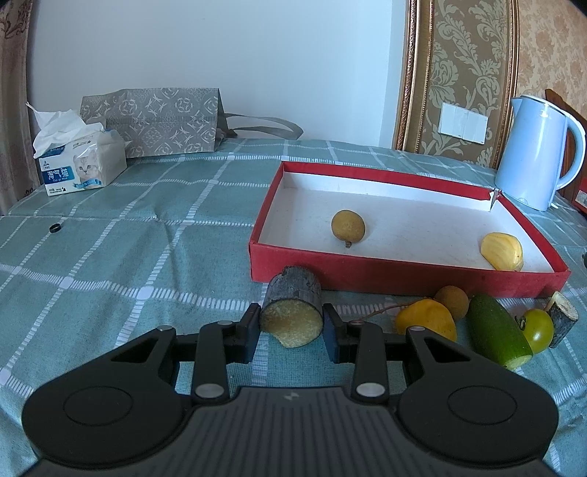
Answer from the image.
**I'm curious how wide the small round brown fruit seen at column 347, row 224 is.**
About 31 mm.

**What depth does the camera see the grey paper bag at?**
About 418 mm.

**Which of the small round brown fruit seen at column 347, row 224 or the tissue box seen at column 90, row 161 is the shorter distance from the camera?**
The small round brown fruit.

